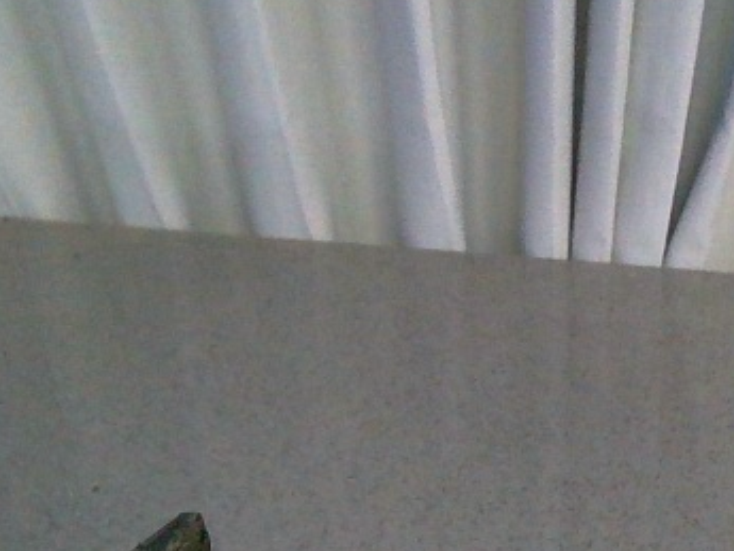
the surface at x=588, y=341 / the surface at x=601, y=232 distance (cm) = 11
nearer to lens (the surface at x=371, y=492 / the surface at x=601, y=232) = surface at x=371, y=492
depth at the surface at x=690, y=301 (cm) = 60
